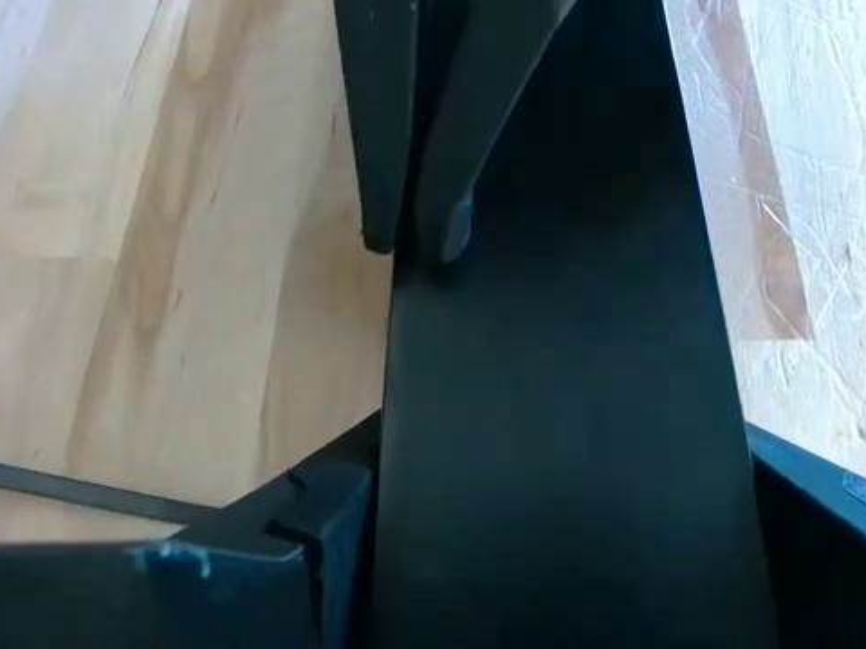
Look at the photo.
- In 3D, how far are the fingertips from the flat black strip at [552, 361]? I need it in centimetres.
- 3.0 cm
